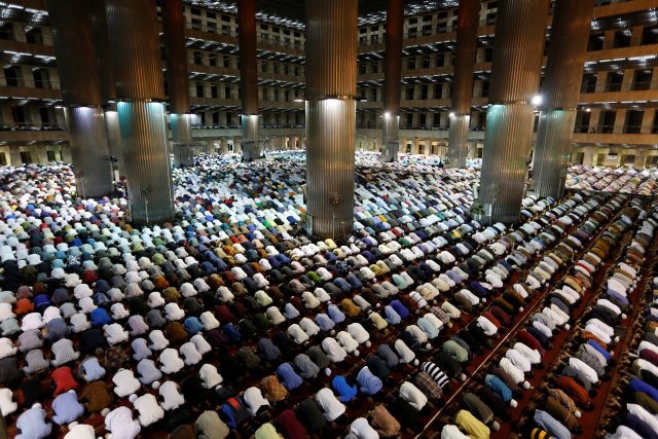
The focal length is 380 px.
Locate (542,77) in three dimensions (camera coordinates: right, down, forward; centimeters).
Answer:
(1952, -1298, 3509)

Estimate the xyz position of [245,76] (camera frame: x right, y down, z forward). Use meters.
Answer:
(-7.51, -12.81, 34.38)

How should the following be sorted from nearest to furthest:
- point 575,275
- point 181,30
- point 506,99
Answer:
point 575,275 → point 506,99 → point 181,30

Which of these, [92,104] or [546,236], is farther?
[92,104]

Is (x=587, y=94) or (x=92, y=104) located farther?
(x=587, y=94)

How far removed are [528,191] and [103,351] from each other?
22714 millimetres

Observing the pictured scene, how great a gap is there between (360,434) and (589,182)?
87.2 ft

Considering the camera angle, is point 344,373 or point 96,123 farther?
point 96,123

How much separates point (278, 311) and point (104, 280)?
5.39 m

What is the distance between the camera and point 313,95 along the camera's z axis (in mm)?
14078

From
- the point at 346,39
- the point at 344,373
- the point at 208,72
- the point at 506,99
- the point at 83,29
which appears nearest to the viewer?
the point at 344,373

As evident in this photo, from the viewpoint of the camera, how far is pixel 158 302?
32.5 ft

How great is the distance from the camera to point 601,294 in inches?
414

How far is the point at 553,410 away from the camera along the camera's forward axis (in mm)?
6508

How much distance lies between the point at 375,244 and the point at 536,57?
33.3ft

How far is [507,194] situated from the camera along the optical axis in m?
17.0

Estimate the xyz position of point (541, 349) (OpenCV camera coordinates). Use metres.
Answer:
(4.50, 2.75, 8.13)

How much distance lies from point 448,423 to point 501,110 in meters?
13.7

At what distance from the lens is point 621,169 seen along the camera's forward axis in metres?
31.2

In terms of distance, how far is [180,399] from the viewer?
664 centimetres

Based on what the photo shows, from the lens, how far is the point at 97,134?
70.8 feet

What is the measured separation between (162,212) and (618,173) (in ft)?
104

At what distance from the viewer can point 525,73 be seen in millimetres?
15680
